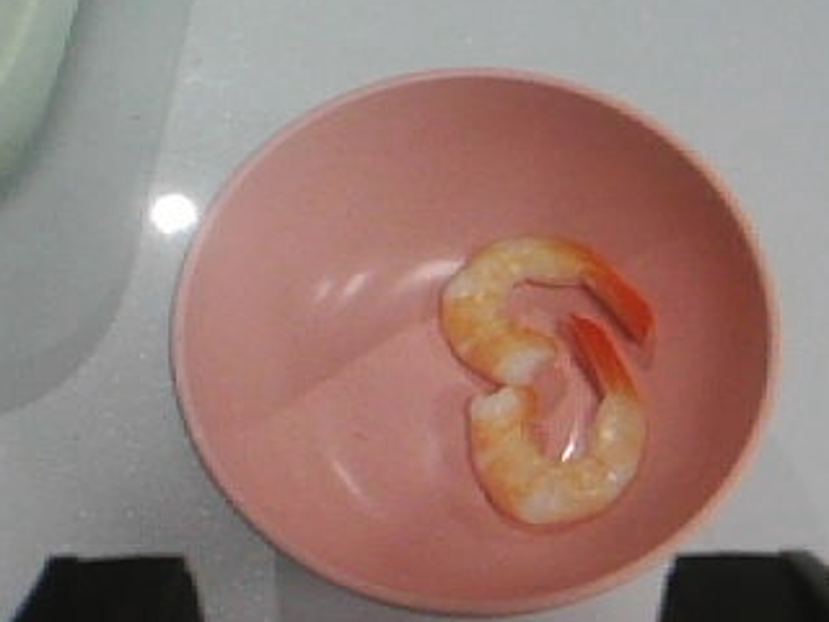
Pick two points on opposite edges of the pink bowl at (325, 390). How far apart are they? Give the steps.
Physical size ≈ 13.4 cm
Edge pixels: (174, 342), (775, 342)
Size in pixels = 775 - 174 = 601 px
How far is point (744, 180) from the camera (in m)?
0.367
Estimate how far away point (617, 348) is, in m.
0.328
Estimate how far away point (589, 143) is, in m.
0.319
